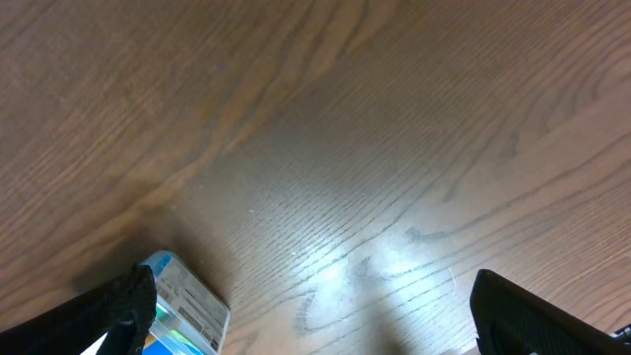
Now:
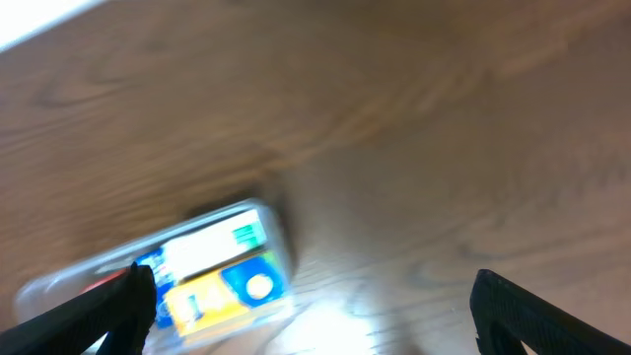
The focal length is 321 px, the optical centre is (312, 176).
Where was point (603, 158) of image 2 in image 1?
[567, 78]
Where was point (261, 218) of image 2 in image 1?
hidden
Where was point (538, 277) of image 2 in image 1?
[502, 239]
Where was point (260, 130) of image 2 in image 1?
[114, 158]
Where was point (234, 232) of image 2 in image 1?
hidden
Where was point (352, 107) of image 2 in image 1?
[225, 94]
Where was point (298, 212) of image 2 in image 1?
[205, 245]
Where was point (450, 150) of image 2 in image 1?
[372, 118]
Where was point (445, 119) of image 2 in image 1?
[356, 78]
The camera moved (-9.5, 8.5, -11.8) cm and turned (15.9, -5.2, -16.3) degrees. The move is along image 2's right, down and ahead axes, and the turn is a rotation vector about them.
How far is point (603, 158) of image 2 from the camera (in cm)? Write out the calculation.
Match in image 1: (567, 78)
Lens distortion: small
With the camera's turn undone = (567, 78) rotated by (-15.9, 5.2, 16.3) degrees = (620, 248)
Disparity in y = 248 - 158 = 90 px
Pixels from centre = 248 - 176 = 72 px
Depth = (focal length * move down - pixels from centre * move ahead) / disparity = (321 * 8.5 - 72 * (-11.8)) / 90 = (2728.5 - (-849.6)) / 90 = 3578.1 / 90 = 39.8 cm
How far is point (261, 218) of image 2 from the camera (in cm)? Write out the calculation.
Match in image 1: hidden, so can't triangulate
Estimated depth ~ 39.2 cm
